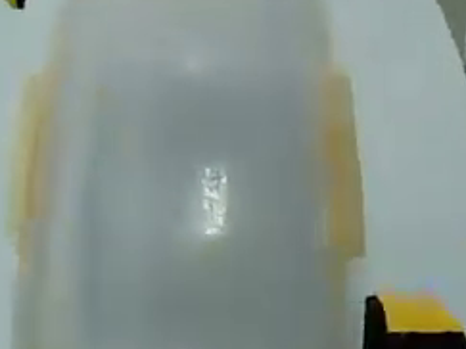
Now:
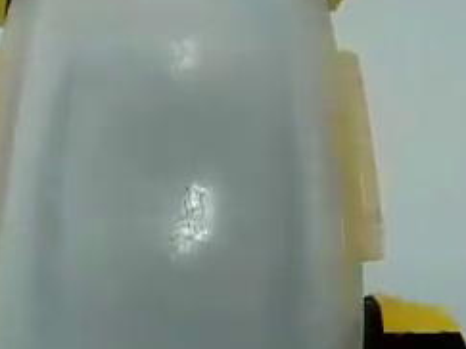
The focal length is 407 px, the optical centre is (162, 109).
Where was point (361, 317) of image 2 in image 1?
on the gripper
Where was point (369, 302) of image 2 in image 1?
on the gripper
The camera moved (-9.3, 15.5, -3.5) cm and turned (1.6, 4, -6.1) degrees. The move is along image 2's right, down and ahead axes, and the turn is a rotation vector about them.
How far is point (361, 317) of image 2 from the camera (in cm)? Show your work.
Match in image 1: it moves with the camera, so can't triangulate
Estimated depth ≈ 8.7 cm
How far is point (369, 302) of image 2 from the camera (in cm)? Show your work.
Match in image 1: it moves with the camera, so can't triangulate
Estimated depth ≈ 9.1 cm
